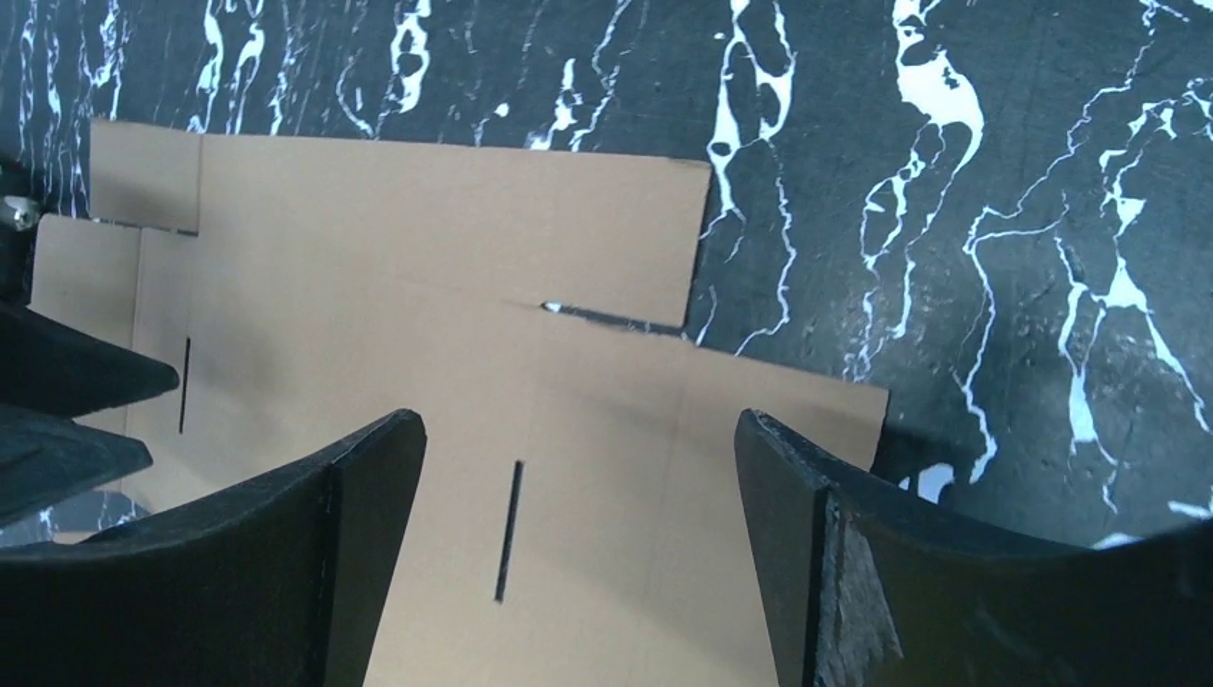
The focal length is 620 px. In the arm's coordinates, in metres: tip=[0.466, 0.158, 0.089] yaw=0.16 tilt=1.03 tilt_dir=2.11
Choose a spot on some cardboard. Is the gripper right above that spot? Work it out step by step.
Cardboard: pixel (376, 258)
Spot straight below the gripper: (688, 409)
Gap right in the image ≈ -0.151 m
Gap up in the image ≈ 0.066 m
Image right, in the arm's axes = (cos(yaw), sin(yaw)) = (cos(0.16), sin(0.16)) = (0.987, 0.159)
Image up, in the arm's axes = (-sin(yaw), cos(yaw)) = (-0.159, 0.987)
Move = gap right × image right + gap up × image up = -0.151 × (0.987, 0.159) + 0.066 × (-0.159, 0.987) = (-0.160, 0.041) m
Goal = tip + move = (0.466, 0.158) + (-0.160, 0.041) = (0.306, 0.199) m
Length of the move = √((-0.160)² + 0.041²) = 0.165 m
Lined up (within 0.02 m)? 0.165 ≥ 0.02, so no
